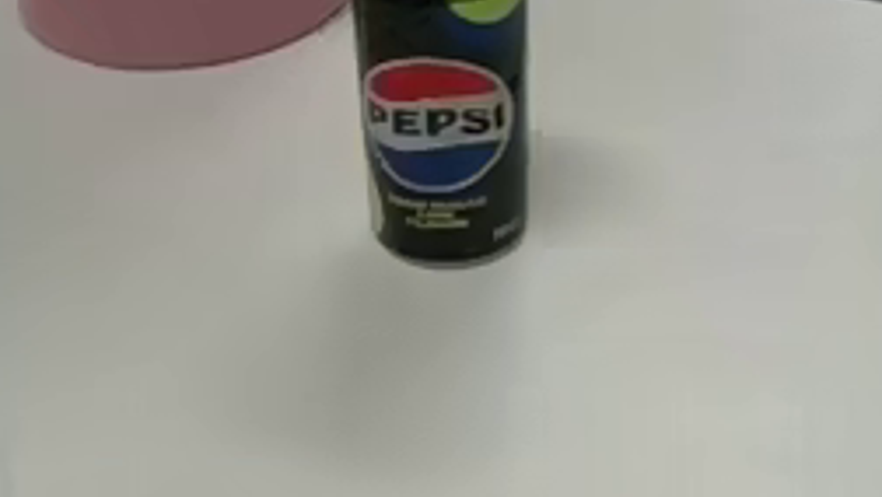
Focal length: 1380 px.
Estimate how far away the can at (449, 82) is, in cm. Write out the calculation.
Physical size ~ 4.7 cm
Opposite edges: (362, 82), (523, 82)
Apparent size = 523 - 362 = 161 px
Distance = focal length * physical size / apparent size = 1380 * 4.7 / 161 = 40.3 cm
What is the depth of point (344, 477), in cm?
36.4
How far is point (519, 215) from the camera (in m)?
0.439
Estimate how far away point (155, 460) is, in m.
0.370
